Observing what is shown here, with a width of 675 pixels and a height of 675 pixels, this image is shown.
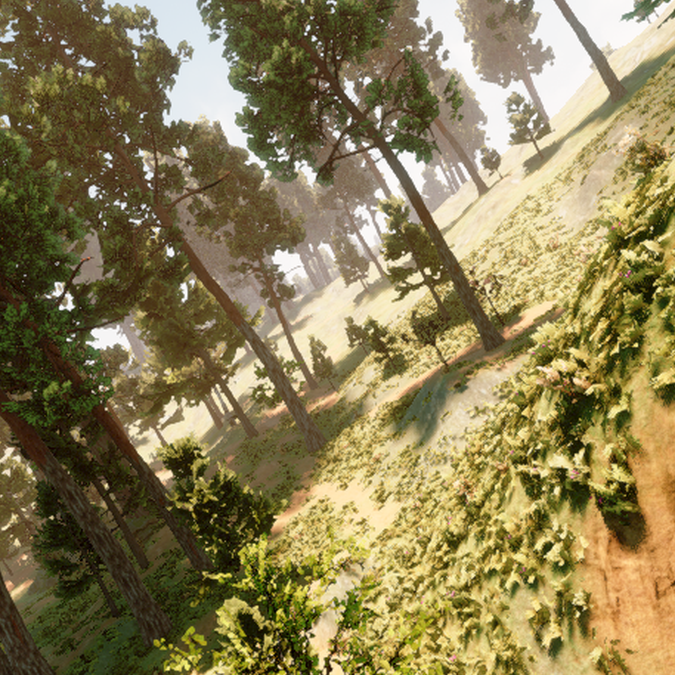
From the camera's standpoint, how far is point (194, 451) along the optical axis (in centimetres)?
1360

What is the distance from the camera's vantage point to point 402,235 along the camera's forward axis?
107 ft

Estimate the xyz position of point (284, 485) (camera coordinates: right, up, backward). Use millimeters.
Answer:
(-2977, -8158, -25098)

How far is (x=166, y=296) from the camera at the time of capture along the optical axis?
109 feet

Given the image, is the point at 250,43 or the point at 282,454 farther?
the point at 282,454

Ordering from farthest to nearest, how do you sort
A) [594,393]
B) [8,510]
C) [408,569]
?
[8,510], [408,569], [594,393]

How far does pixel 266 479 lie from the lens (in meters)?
27.1

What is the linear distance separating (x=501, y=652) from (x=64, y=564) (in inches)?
678

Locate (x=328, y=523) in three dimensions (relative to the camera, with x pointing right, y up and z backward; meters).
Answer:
(-0.39, -7.32, -17.92)

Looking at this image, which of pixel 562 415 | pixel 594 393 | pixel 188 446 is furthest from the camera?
pixel 188 446

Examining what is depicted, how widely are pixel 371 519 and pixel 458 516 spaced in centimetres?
592

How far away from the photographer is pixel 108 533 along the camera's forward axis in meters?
15.2

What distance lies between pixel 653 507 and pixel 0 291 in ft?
63.7

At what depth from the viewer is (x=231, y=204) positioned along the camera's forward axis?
128 feet

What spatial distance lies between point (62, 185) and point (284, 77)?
19814mm

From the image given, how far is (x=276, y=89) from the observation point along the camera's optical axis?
1930cm

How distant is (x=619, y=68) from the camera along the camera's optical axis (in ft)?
182

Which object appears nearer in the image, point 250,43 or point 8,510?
point 250,43

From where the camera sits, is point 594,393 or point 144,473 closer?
point 594,393

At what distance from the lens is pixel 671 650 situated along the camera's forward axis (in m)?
5.70

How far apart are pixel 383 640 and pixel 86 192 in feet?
94.8

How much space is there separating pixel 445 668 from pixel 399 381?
63.8ft

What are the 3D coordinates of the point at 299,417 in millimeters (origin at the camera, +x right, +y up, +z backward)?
(-2422, -4935, -28256)
